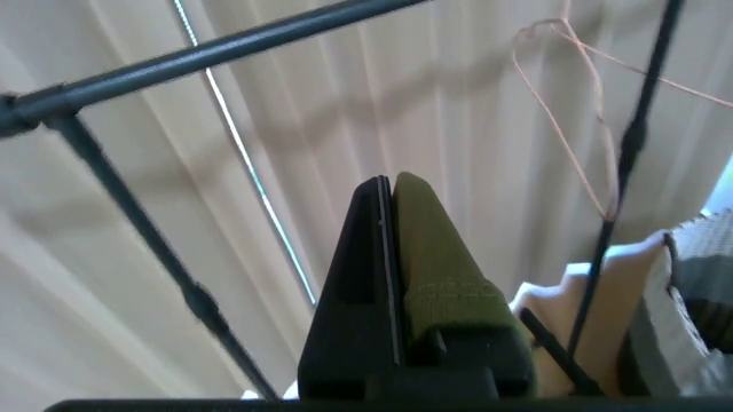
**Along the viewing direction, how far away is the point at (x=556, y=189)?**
0.958 m

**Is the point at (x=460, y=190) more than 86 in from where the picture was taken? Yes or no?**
No

